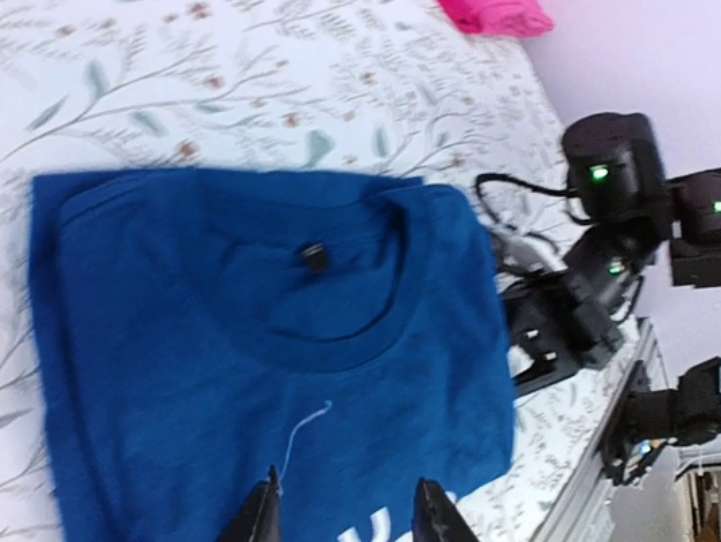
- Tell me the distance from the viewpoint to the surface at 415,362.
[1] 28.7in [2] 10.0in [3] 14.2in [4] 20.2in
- 2
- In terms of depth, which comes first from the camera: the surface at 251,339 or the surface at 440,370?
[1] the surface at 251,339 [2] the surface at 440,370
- 1
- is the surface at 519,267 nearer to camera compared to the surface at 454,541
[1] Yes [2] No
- 2
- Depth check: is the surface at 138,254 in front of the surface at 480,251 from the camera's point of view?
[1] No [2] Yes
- 2
